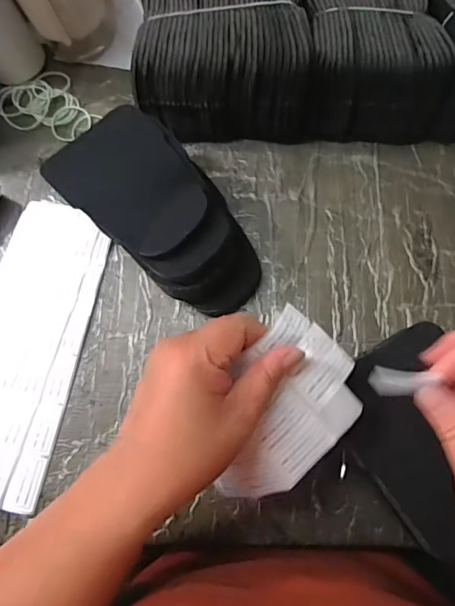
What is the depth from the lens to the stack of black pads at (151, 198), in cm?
41.7
